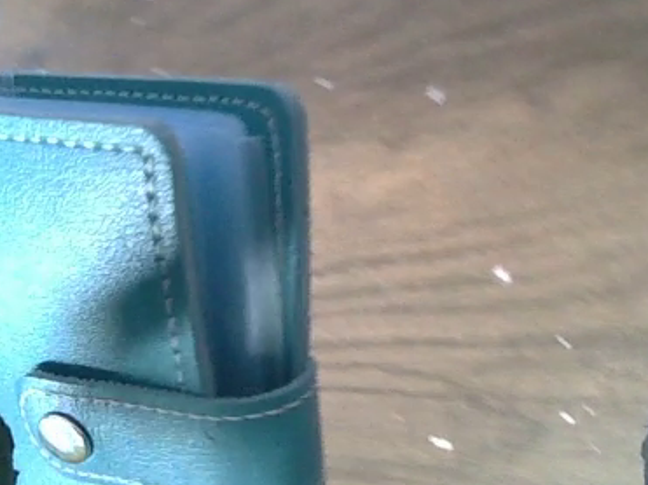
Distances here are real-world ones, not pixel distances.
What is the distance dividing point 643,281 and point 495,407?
0.259 feet

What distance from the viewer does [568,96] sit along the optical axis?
10.04 inches

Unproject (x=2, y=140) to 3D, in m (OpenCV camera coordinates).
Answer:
(-0.046, -0.015, 0.095)

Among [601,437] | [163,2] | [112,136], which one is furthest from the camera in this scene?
[163,2]

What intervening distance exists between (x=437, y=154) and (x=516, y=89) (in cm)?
4.6

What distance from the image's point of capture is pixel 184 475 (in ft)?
0.34

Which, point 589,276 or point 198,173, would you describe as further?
point 589,276

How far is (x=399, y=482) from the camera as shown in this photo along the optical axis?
31.3 centimetres

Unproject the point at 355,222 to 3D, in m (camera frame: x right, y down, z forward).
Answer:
(0.015, -0.010, 0.337)

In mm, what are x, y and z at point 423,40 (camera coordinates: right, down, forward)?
(46, -93, 307)

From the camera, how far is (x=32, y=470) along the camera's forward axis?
12.2cm

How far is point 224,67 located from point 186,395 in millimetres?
357

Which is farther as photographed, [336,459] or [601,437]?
[336,459]

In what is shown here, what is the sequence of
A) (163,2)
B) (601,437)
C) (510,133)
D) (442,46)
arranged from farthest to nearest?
1. (163,2)
2. (442,46)
3. (510,133)
4. (601,437)

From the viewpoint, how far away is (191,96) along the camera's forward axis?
3.84 inches

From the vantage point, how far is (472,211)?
286 millimetres

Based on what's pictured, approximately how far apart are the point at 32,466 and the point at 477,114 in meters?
0.22

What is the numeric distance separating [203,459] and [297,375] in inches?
0.71

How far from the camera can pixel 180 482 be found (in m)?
0.10

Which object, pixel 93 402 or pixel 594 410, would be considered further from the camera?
pixel 594 410

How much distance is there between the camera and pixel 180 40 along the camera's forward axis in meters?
0.47

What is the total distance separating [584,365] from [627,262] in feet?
0.13

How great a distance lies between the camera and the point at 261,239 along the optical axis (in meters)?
0.10
